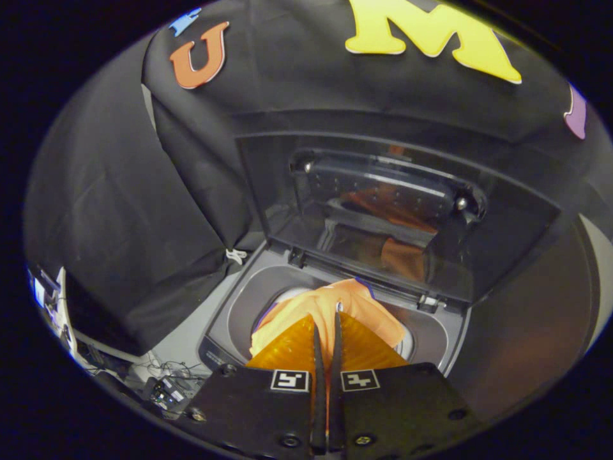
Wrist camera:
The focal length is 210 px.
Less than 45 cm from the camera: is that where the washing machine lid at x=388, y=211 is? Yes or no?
yes
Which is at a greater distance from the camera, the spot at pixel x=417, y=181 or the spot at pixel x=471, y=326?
the spot at pixel x=471, y=326
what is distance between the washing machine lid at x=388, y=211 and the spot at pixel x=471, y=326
22.6 cm
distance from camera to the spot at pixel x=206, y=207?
94.7 cm
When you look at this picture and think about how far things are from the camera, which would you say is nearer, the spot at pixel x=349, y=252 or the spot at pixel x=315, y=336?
the spot at pixel x=315, y=336
